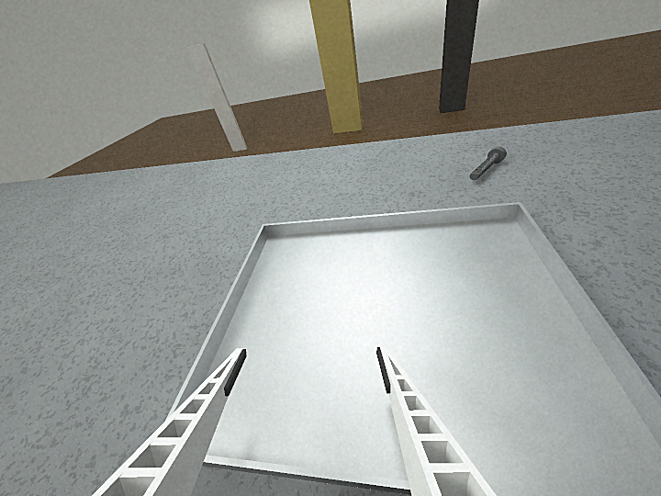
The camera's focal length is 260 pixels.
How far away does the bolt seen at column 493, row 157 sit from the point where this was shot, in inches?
10.1 in.
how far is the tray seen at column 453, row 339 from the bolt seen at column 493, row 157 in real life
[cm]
20.0 cm.
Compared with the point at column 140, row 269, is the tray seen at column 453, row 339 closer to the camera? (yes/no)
Yes.
